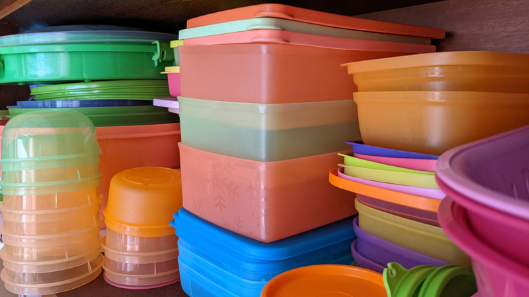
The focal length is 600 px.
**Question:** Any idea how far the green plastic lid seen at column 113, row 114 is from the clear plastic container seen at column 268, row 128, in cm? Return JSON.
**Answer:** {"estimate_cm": 32.2}

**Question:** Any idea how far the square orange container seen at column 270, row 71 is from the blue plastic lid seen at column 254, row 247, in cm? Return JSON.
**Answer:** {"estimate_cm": 14.1}

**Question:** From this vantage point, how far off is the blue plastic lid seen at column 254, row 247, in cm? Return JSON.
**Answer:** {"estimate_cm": 47.9}

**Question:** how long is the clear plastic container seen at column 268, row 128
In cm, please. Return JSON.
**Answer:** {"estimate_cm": 14.7}

